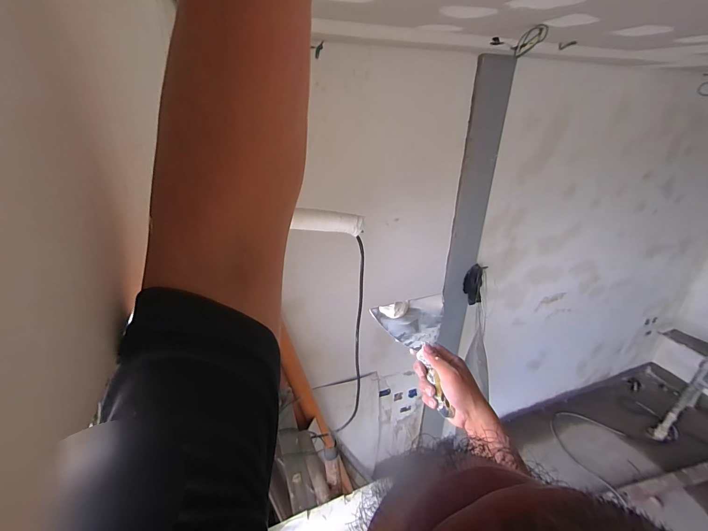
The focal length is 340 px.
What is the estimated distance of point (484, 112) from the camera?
189.1cm

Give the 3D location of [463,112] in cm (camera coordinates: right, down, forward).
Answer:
(59.9, -83.4, 185.7)

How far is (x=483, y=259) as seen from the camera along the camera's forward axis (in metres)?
2.425

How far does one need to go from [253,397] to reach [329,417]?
240.1 cm

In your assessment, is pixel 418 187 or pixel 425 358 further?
pixel 418 187

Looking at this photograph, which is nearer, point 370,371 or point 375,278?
point 375,278

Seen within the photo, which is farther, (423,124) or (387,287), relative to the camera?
(387,287)

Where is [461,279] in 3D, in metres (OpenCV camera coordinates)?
(0.758, 0.097, 2.404)

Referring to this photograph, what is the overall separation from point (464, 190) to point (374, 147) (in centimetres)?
67.9

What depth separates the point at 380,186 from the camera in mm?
1850

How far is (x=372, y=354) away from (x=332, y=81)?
1.831m

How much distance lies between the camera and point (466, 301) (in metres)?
2.472

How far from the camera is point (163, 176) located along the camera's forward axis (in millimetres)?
188

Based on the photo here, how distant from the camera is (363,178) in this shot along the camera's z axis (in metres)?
1.798

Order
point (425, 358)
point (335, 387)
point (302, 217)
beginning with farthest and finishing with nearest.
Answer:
point (335, 387) > point (302, 217) > point (425, 358)

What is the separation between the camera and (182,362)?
17.2cm

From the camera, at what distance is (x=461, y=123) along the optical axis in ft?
6.175

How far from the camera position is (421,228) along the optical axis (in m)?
2.095

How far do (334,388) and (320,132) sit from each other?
65.88 inches

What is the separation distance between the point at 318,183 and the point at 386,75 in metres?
0.598

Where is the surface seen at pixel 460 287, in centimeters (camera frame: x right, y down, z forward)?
(76.2, 15.5, 242.5)

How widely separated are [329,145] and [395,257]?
2.537 feet

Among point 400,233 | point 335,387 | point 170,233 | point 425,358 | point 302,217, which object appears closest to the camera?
point 170,233
